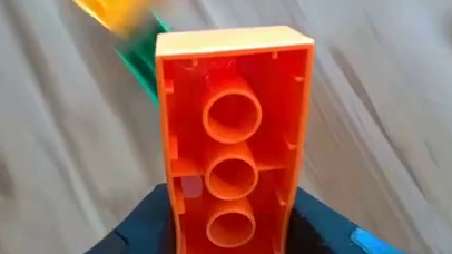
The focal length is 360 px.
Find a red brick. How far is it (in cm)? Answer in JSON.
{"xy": [235, 152], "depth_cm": 8.4}
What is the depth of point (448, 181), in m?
0.174
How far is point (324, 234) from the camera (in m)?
0.073
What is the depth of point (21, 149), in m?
0.268
